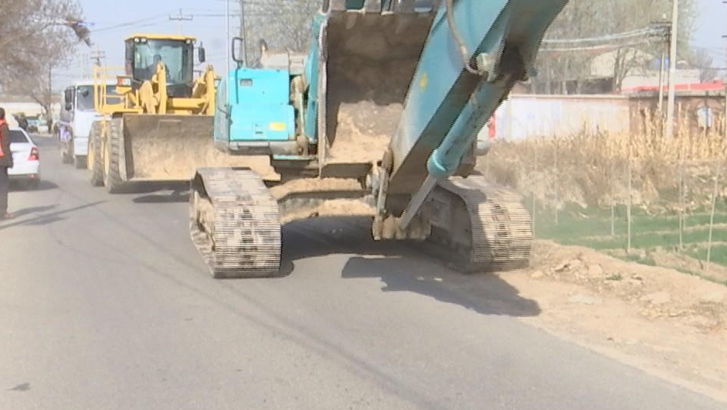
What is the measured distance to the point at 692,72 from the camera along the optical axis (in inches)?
2085

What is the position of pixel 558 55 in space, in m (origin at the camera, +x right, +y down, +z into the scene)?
(8.99, -6.92, 48.22)

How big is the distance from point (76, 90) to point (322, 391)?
104 feet

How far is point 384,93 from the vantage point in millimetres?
10620

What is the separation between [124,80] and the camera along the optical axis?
74.7 feet

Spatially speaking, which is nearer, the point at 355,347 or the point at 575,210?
the point at 355,347

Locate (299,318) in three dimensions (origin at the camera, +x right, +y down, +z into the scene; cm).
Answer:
(-54, 94, 870)

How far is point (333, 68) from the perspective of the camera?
10288mm

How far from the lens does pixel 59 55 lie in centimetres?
4822

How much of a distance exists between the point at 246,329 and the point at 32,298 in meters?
2.67

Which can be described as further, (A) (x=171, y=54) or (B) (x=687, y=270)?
(A) (x=171, y=54)

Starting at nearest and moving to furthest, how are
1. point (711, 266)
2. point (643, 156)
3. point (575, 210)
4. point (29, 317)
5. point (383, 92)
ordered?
point (29, 317) < point (383, 92) < point (711, 266) < point (575, 210) < point (643, 156)

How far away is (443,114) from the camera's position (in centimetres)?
798

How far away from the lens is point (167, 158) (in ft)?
62.0

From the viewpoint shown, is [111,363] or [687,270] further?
[687,270]

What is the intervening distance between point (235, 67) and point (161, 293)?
9.32 ft

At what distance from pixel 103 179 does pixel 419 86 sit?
52.3 ft

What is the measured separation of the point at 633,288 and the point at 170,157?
430 inches

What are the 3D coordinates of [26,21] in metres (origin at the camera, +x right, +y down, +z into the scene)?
(-13.97, -7.60, 41.95)

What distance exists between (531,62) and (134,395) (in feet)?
10.9

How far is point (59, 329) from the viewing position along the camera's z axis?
8.33 metres

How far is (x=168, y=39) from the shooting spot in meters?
22.9

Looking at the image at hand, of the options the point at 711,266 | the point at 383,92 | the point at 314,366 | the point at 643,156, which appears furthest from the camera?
the point at 643,156
